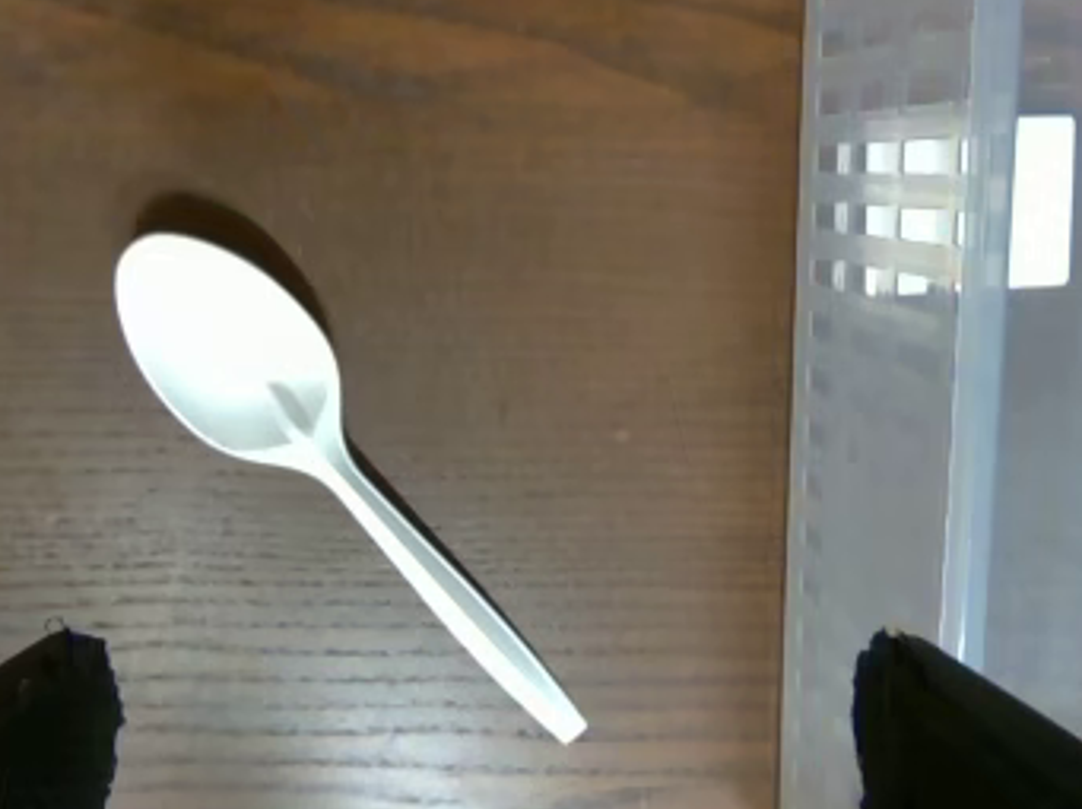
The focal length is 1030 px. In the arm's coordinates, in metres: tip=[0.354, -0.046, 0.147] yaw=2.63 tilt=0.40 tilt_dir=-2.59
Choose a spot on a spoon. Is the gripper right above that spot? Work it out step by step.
Spoon: at (230, 350)
Spot straight below the gripper: (340, 396)
Gap right in the picture ≈ -0.025 m
Gap up in the picture ≈ 0.011 m
Picture right, in the arm's axes = (cos(yaw), sin(yaw)) = (cos(2.63), sin(2.63)) = (-0.872, 0.490)
Picture up, in the arm's axes = (-sin(yaw), cos(yaw)) = (-0.490, -0.872)
Move = gap right · picture right + gap up · picture up = -0.025 · (-0.872, 0.490) + 0.011 · (-0.490, -0.872) = (0.016, -0.022) m
Target = tip + move = (0.354, -0.046) + (0.016, -0.022) = (0.370, -0.068) m
Distance to move = √(0.016² + (-0.022)²) = 0.027 m
Lined up (within 0.02 m)? 0.027 ≥ 0.02, so no
